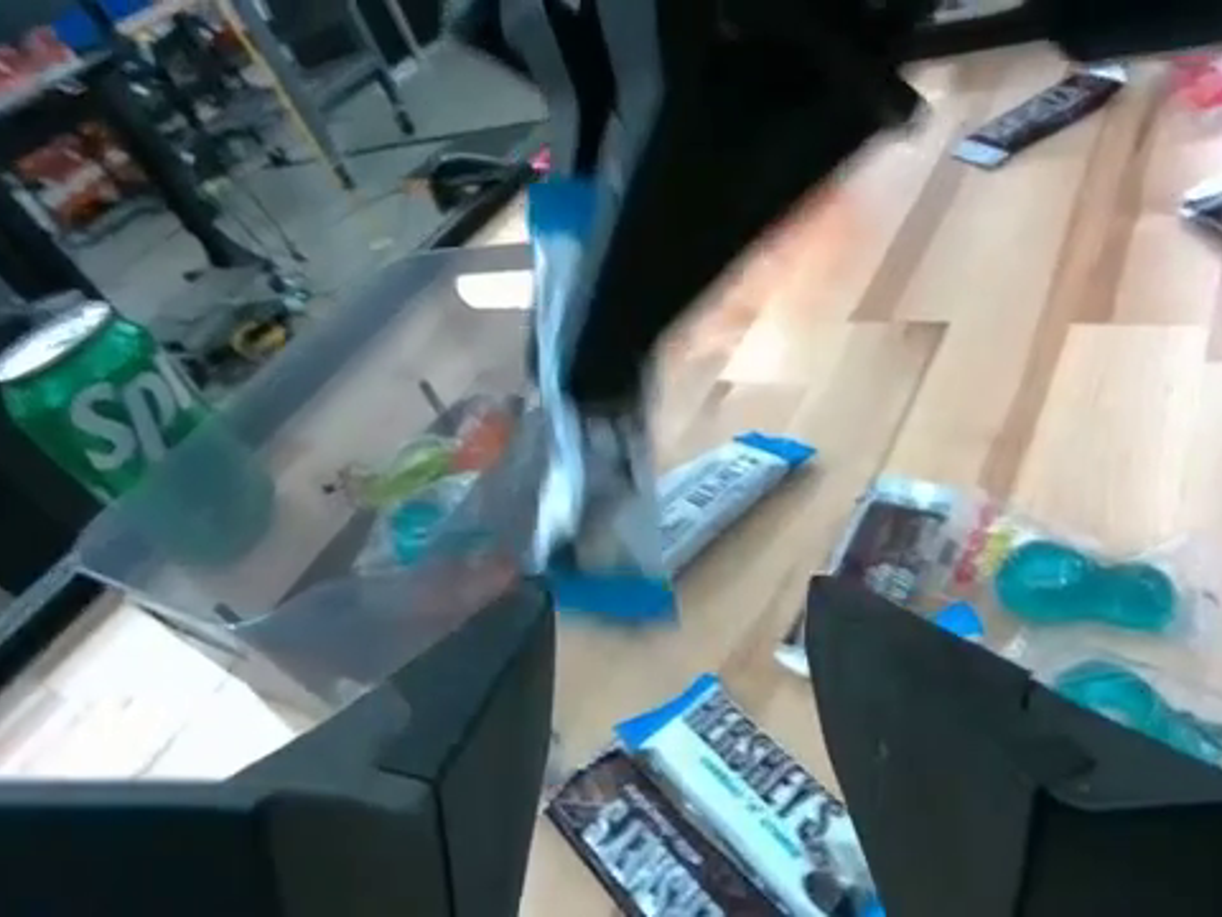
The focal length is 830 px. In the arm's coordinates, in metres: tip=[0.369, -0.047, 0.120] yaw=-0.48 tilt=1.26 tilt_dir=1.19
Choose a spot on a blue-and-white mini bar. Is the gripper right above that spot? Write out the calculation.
Blue-and-white mini bar: pixel (579, 485)
Going straight down, the gripper lands: below the image
Offset right in the image ~ -0.022 m
Offset up in the image ~ 0.051 m
Image right, in the arm's axes = (cos(yaw), sin(yaw)) = (cos(-0.48), sin(-0.48)) = (0.887, -0.462)
Image up, in the arm's axes = (-sin(yaw), cos(yaw)) = (0.462, 0.887)
Move = offset right * image right + offset up * image up = -0.022 * (0.887, -0.462) + 0.051 * (0.462, 0.887) = (0.004, 0.055) m
Goal = tip + move = (0.369, -0.047) + (0.004, 0.055) = (0.373, 0.008) m
Distance to move = sqrt(0.004**2 + 0.055**2) = 0.055 m
Lined up (within 0.02 m)? 0.055 >= 0.02, so no
